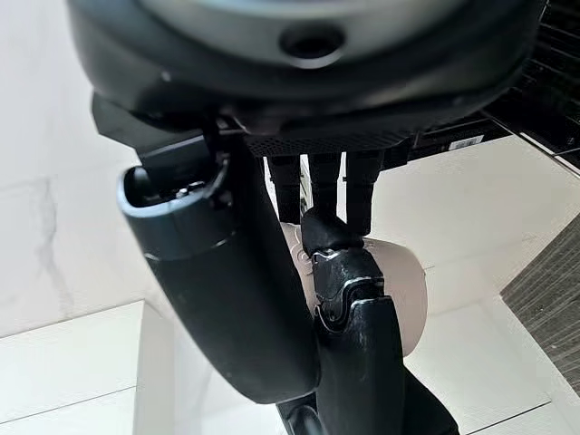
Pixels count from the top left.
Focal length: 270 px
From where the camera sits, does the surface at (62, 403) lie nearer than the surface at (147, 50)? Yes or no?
no
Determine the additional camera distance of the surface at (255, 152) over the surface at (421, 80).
The surface at (255, 152) sits 31 mm further back.
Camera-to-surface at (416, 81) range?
68 mm, roughly.
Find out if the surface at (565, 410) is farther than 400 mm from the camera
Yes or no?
yes
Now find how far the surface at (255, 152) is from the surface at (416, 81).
My estimate is 54 mm.
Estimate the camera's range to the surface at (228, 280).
That's 70 mm.
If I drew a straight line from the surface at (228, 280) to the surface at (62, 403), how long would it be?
Roughly 794 mm.
